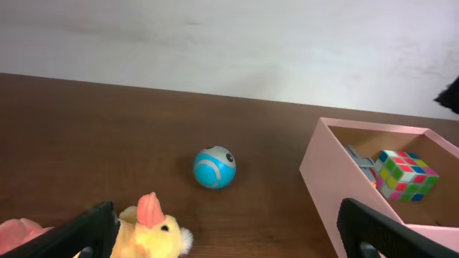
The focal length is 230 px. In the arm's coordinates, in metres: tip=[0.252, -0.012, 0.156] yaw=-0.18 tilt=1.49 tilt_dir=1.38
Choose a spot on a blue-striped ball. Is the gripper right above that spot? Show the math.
Blue-striped ball: pixel (214, 168)
Going straight down, the gripper lands: below the image
Gap right in the image ≈ -0.003 m
Gap up in the image ≈ 0.166 m
Image right, in the arm's axes = (cos(yaw), sin(yaw)) = (cos(-0.18), sin(-0.18)) = (0.984, -0.179)
Image up, in the arm's axes = (-sin(yaw), cos(yaw)) = (0.179, 0.984)
Move = gap right × image right + gap up × image up = -0.003 × (0.984, -0.179) + 0.166 × (0.179, 0.984) = (0.027, 0.164) m
Goal = tip + move = (0.252, -0.012) + (0.027, 0.164) = (0.279, 0.152) m
Length of the move = √(0.027² + 0.164²) = 0.166 m
Lined up (within 0.02 m)? 0.166 ≥ 0.02, so no
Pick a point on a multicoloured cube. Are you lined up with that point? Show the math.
Multicoloured cube: pixel (407, 178)
Going straight down, the gripper lands: below the image
Gap right in the image ≈ 0.279 m
Gap up in the image ≈ 0.189 m
Image right, in the arm's axes = (cos(yaw), sin(yaw)) = (cos(-0.18), sin(-0.18)) = (0.984, -0.179)
Image up, in the arm's axes = (-sin(yaw), cos(yaw)) = (0.179, 0.984)
Move = gap right × image right + gap up × image up = 0.279 × (0.984, -0.179) + 0.189 × (0.179, 0.984) = (0.308, 0.136) m
Goal = tip + move = (0.252, -0.012) + (0.308, 0.136) = (0.560, 0.124) m
Length of the move = √(0.308² + 0.136²) = 0.337 m
Lined up (within 0.02 m)? 0.337 ≥ 0.02, so no
